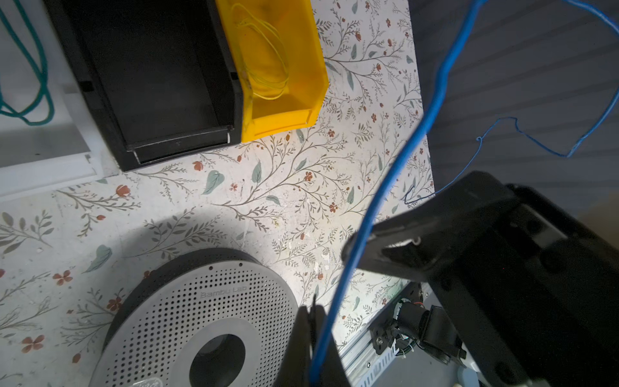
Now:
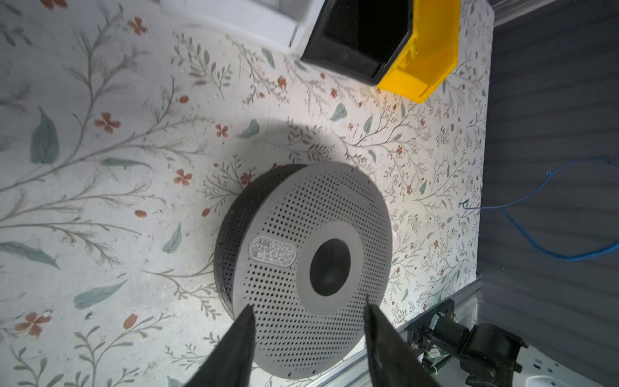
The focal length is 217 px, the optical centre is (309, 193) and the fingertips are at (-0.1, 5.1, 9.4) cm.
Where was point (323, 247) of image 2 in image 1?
[201, 355]
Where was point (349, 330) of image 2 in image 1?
out of view
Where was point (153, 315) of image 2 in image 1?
out of view
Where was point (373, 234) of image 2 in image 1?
[265, 306]
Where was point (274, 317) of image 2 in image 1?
out of view
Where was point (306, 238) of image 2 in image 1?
[170, 362]
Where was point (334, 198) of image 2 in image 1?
[196, 307]
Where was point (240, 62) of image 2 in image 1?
[57, 200]
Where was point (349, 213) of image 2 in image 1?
[223, 307]
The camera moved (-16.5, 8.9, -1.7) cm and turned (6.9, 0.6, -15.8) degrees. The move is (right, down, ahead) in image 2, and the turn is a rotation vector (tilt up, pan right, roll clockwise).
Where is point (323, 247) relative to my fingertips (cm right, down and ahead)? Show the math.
In image 1: (201, 355)
Lens distortion: small
Without the rotation = (201, 355) rotated by (-6.9, -0.6, 15.8) degrees = (139, 359)
Disparity in x = 139 − 323 = -184 px
Pixels from centre = 139 − 309 = -170 px
Depth = (focal length × move right − pixels from centre × move ahead) / disparity = (217 × (-16.5) − (-170) × (-1.7)) / (-184) = (-3580.5 − 289) / (-184) = -3869.5 / (-184) = 21.0 cm
Right of the camera ≈ 1.3 cm
Down from the camera ≈ 4.9 cm
Offset = (right, down, depth) − fingertips = (1.3, 4.9, 21.0) − (-0.1, 5.1, 9.4) = (1.4, -0.2, 11.6) cm
Between the fingers? no
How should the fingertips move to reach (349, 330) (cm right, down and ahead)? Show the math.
In image 1: out of view, so can't triangulate
Estimated depth ≈ 24.0 cm
Right of the camera ≈ 4.4 cm
Down from the camera ≈ 14.1 cm
Offset = (right, down, depth) − fingertips = (4.4, 14.1, 24.0) − (-0.1, 5.1, 9.4) = (4.5, 9.0, 14.6) cm
Between the fingers? no
